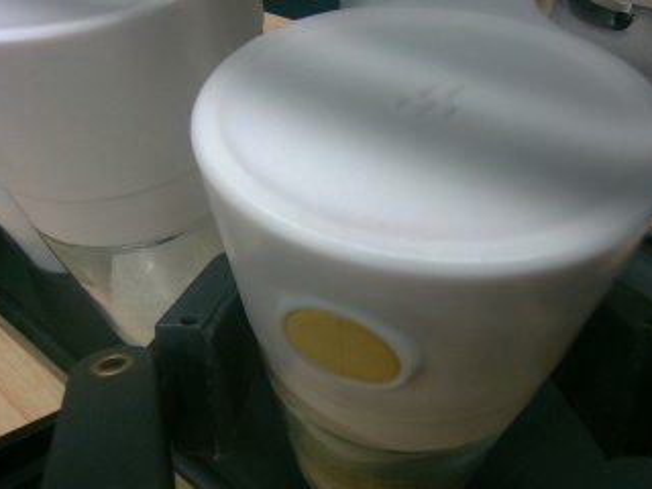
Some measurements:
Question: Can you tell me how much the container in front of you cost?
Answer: I can't tell what it cost from what I see.

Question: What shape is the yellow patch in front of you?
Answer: An oval

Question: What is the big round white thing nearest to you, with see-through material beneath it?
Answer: It looks like the lid of a clear container.

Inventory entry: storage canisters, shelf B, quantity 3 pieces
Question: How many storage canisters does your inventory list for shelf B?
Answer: The inventory lists 3 pieces for shelf B.

Question: Which has the lower depth value, the surface at (227, 331) or the white lid seen at (437, 174)?
Answer: The white lid seen at (437, 174).

